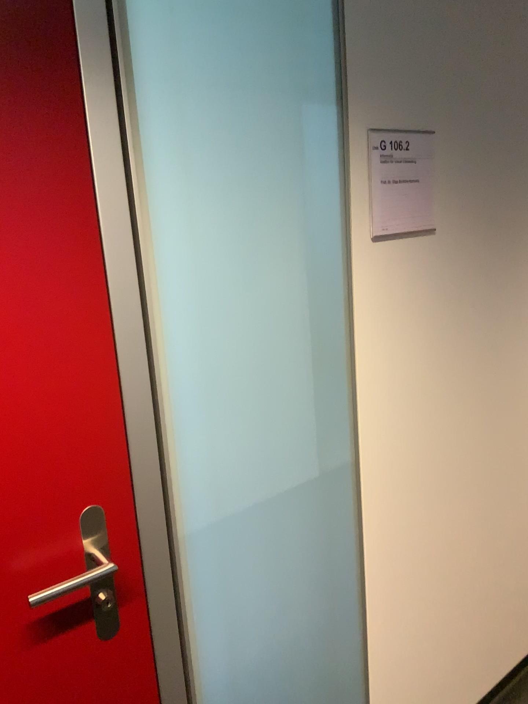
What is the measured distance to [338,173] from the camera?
1.17 metres

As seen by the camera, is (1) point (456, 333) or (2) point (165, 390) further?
(1) point (456, 333)

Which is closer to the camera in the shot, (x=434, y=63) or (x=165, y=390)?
(x=165, y=390)

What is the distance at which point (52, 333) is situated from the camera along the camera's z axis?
2.76ft

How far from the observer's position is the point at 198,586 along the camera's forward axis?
1.07m

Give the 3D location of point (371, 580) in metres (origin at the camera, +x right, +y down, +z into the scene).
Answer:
(0.26, 0.56, 1.38)

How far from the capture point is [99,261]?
872mm

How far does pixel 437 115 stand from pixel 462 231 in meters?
0.28

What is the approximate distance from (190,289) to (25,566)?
0.49m

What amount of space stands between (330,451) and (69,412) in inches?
23.0

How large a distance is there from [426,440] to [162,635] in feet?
2.52

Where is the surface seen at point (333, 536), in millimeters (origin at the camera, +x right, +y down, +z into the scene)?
(153, 419, 1285)

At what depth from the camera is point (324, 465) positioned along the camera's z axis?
4.08 ft

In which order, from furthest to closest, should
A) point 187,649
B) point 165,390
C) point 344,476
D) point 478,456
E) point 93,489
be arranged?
point 478,456
point 344,476
point 187,649
point 165,390
point 93,489

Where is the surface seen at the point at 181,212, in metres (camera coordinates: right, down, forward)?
(-0.13, -0.22, 0.96)

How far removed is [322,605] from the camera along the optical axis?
1289 millimetres

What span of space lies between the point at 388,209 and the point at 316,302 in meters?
0.27

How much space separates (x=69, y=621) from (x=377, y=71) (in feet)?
3.77

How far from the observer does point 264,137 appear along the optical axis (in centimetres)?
104

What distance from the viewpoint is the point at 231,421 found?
3.53 ft

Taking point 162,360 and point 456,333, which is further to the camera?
point 456,333

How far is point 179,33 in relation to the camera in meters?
0.91

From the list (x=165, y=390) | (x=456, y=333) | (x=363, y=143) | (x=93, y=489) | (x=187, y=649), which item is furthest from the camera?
(x=456, y=333)
